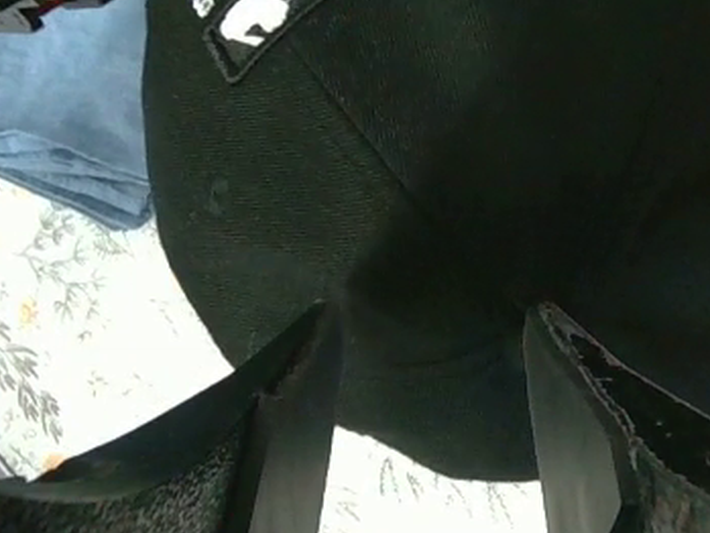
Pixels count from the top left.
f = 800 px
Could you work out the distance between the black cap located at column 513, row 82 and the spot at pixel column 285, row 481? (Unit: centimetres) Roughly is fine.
8 centimetres

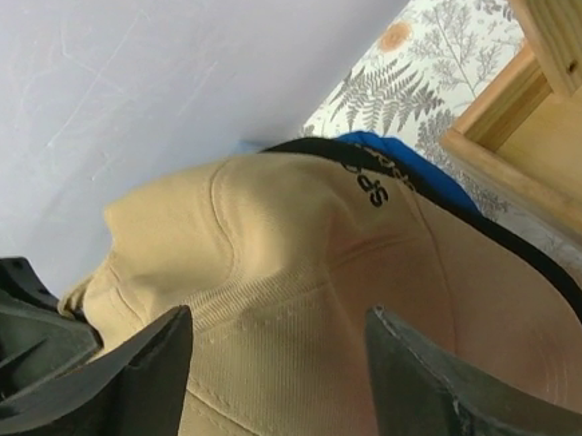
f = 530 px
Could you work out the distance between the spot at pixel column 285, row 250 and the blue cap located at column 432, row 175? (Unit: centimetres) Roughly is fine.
15 centimetres

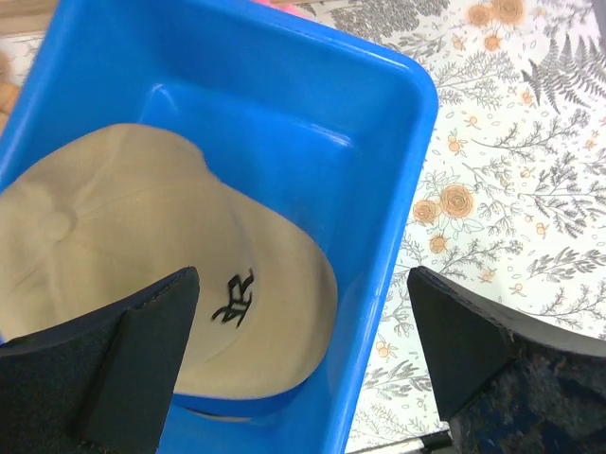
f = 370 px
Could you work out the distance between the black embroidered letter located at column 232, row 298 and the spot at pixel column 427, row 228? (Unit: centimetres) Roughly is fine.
26 centimetres

